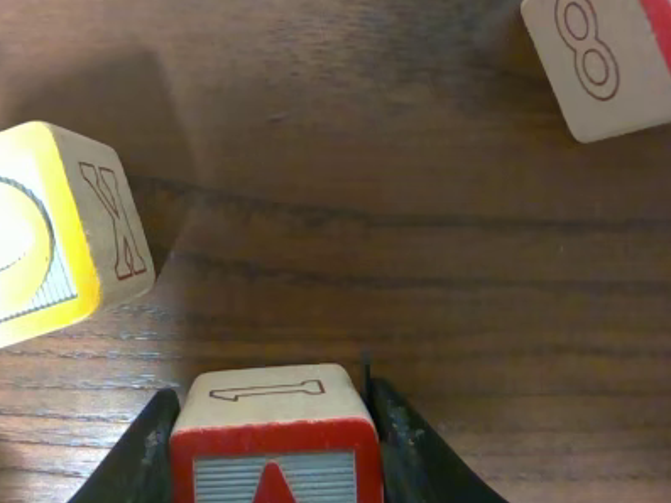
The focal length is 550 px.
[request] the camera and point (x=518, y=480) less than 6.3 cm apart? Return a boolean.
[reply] false
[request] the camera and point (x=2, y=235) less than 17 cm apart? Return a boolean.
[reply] true
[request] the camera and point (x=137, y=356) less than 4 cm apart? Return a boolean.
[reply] false
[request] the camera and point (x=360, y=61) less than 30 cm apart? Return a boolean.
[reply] true
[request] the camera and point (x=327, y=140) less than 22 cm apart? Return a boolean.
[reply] true
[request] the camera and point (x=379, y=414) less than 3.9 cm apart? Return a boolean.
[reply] false
